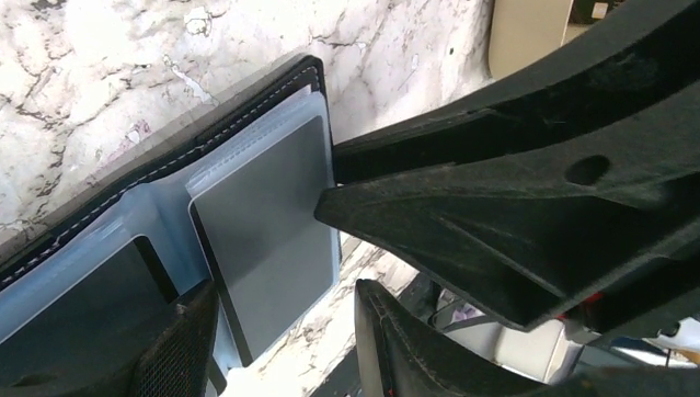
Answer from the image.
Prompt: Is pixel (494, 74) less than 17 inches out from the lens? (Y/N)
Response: Y

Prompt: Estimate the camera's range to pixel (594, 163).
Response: 4.6 inches

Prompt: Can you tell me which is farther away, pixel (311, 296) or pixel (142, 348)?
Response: pixel (311, 296)

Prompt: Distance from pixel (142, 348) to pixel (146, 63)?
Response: 2.8 inches

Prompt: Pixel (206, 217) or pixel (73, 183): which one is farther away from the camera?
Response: pixel (206, 217)

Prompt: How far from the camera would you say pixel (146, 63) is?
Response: 4.6 inches

